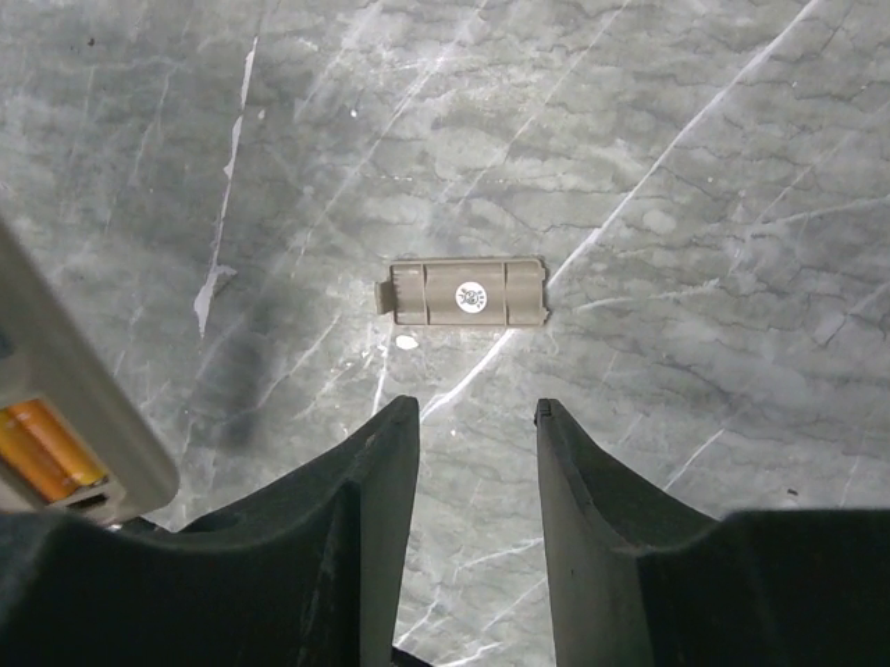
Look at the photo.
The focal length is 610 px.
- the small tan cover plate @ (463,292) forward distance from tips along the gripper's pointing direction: 6 centimetres
